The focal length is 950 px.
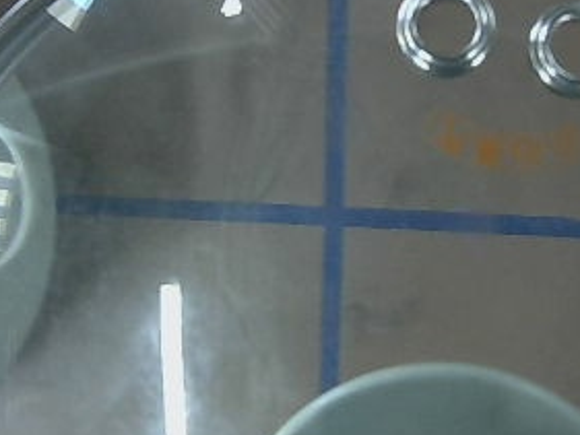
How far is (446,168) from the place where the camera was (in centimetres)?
41.4

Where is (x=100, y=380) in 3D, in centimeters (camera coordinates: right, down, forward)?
(-5.0, 4.3, 26.0)

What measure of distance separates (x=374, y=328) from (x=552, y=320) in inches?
3.53

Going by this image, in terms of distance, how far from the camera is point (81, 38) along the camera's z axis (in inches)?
8.15

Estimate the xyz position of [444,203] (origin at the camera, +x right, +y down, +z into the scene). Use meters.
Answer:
(0.071, -0.007, 0.433)

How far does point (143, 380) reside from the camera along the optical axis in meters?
0.27

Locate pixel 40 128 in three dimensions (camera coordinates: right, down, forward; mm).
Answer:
(-56, -20, 218)

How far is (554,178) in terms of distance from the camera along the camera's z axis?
0.44 metres

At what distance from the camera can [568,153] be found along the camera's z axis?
433 millimetres

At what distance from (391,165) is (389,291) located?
0.07 m

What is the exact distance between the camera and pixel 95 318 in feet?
0.84

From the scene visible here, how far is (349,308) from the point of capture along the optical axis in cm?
43.5

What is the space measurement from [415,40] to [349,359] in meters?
0.20

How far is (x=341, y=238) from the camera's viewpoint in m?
0.43

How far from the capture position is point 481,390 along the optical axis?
0.15 metres

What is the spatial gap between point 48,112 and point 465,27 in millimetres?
105
